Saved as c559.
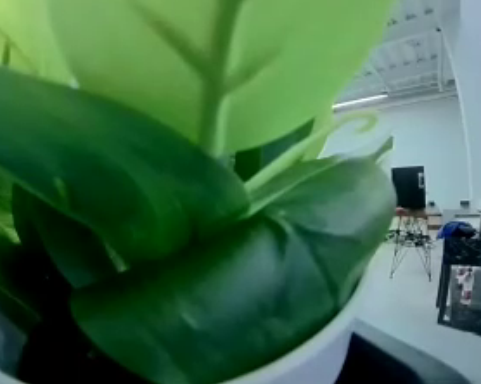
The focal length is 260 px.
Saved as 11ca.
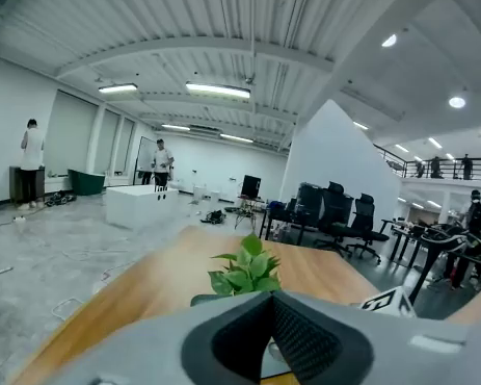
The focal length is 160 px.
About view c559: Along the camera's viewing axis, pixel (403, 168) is 3.05 metres out.
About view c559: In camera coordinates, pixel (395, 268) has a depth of 3.26 metres.
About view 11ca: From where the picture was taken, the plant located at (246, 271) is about 0.31 metres away.
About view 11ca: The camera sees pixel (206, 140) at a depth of 5.75 metres.
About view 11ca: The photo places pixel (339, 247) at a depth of 2.07 metres.
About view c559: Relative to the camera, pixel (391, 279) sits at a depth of 2.98 metres.
